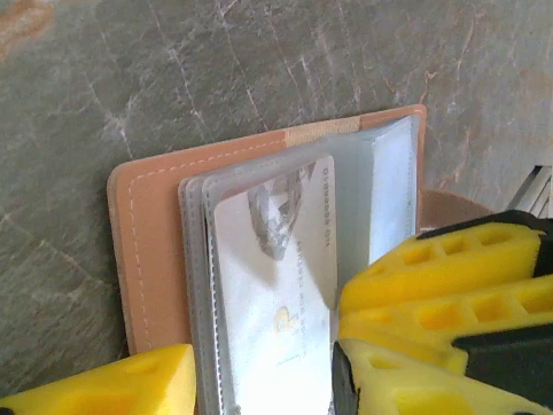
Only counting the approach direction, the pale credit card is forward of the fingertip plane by three centimetres.
